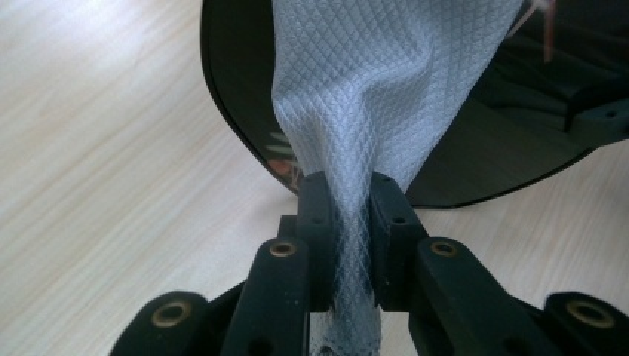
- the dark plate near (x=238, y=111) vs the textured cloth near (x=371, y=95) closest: the textured cloth
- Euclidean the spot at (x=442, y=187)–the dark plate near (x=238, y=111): 5.3 in
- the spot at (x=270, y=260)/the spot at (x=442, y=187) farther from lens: the spot at (x=442, y=187)
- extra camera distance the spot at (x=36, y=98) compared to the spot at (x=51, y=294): 1.7 in
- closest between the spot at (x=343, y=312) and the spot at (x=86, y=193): the spot at (x=343, y=312)
